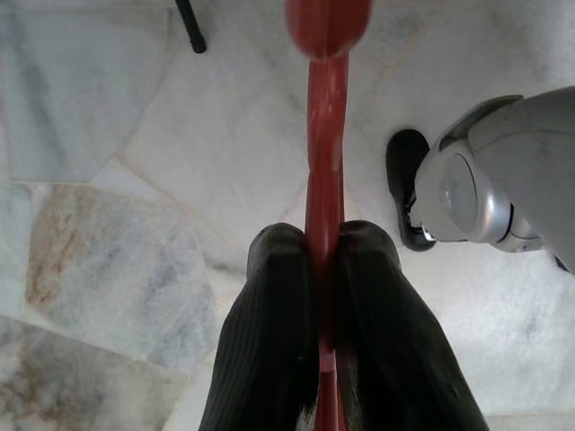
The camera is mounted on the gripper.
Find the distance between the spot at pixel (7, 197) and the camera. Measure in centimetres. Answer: 73.3 cm
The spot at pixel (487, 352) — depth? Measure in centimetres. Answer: 63.2 cm
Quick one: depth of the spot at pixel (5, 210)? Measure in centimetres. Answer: 73.9 cm
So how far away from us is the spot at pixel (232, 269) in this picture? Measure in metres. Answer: 0.670 m
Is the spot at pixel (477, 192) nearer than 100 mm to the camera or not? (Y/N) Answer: N
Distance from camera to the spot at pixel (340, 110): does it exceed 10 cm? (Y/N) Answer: N
